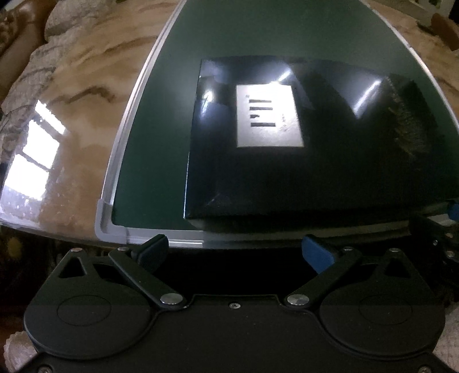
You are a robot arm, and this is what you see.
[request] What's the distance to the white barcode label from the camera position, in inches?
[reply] 6.2 inches
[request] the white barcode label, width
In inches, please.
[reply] 1.9 inches
